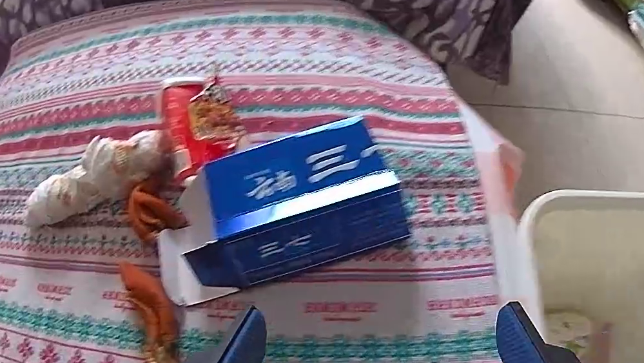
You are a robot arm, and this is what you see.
[request] Seen from the wrist camera, is moving the blue box near 309,199 toward the twisted white wrapper a move to the right or to the left?
[reply] left
[request] If the gripper fingers can only open to 5 cm, is the blue box near 309,199 too wide to fit between them?
[reply] yep
